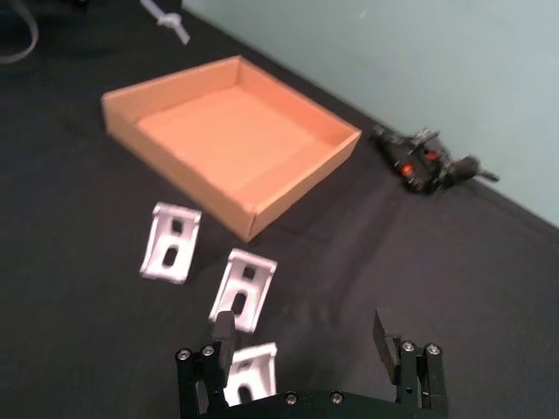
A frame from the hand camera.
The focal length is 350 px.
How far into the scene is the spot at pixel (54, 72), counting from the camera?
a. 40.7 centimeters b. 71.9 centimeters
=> a.
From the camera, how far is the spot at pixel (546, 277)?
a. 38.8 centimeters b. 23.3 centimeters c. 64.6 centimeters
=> a.
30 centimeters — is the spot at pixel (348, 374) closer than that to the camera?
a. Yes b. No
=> a.
